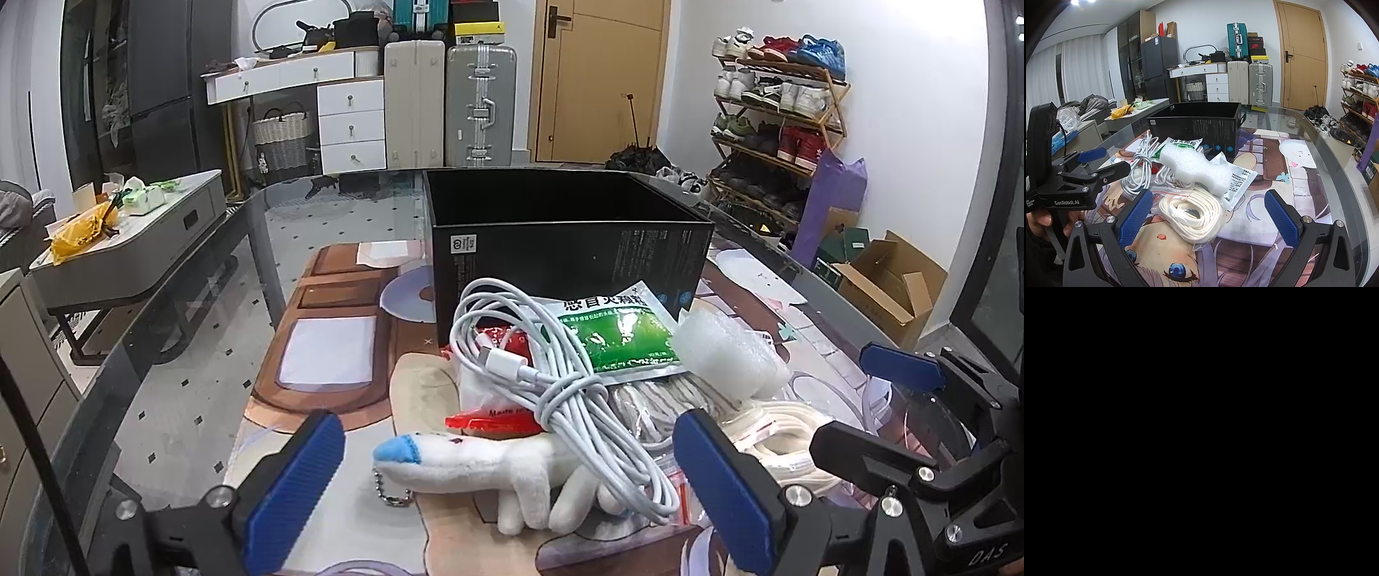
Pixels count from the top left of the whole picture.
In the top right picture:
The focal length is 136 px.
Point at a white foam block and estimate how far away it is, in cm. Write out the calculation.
Position in the image: (1196, 165)
Edge pixels: (1160, 153), (1230, 183)
Span in the image = √((1230 − 1160)² + (183 − 153)²) = 76 px
Physical span ≈ 9.1 cm
Depth = focal length × physical span / span in the image = 136 × 9.1 / 76 = 16.3 cm
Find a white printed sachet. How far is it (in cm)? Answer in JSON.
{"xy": [1238, 183], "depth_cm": 17.5}
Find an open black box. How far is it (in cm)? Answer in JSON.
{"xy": [1196, 123], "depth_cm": 22.6}
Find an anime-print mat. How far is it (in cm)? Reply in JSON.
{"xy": [1269, 172], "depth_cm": 20.3}
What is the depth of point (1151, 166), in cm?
19.5
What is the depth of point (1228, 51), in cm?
165.4
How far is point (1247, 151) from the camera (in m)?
0.258
